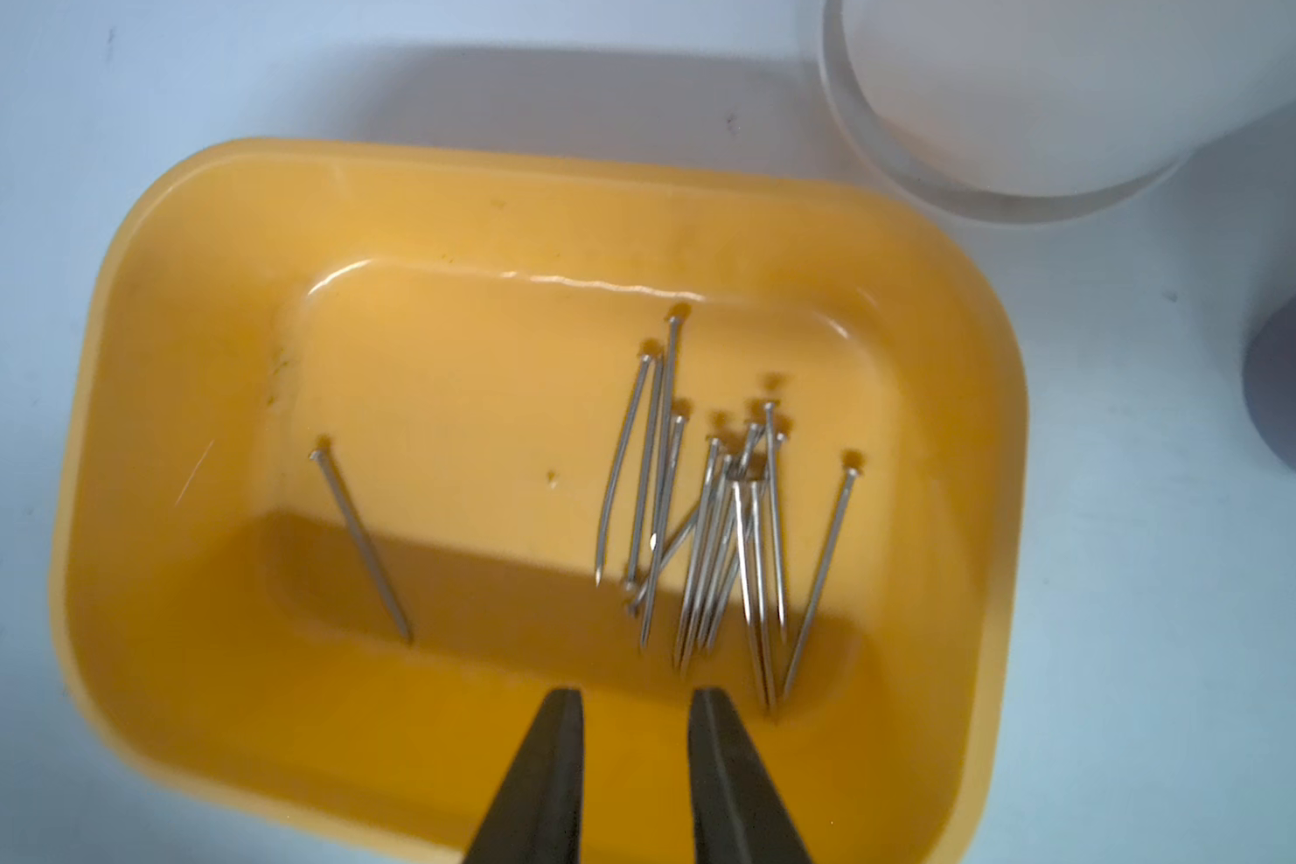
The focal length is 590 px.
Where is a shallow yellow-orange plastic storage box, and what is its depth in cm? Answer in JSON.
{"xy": [411, 303], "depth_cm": 21.7}
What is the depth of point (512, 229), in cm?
18.1
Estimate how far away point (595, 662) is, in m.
0.202
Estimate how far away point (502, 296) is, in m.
0.212
